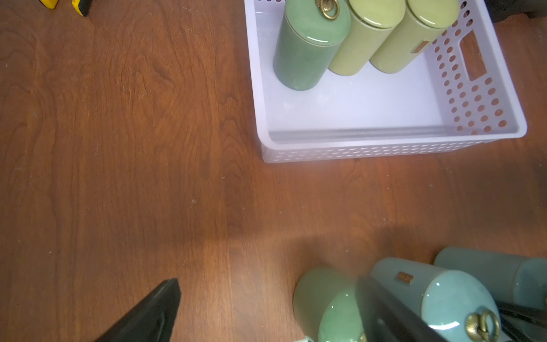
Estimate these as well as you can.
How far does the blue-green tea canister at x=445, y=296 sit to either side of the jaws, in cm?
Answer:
16.3cm right
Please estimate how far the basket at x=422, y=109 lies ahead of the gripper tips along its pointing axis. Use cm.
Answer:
26.8cm
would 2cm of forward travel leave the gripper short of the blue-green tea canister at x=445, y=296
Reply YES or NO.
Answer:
YES
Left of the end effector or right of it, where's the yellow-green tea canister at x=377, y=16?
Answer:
right
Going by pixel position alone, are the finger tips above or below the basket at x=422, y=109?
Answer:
below
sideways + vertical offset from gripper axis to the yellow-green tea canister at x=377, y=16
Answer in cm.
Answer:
12.7cm right; 14.3cm up
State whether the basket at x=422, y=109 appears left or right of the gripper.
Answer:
right
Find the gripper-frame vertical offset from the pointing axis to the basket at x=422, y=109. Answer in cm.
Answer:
3.4cm up
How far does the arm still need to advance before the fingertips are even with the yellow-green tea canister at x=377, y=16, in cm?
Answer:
21.9cm
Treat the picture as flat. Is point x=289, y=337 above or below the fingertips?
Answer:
below
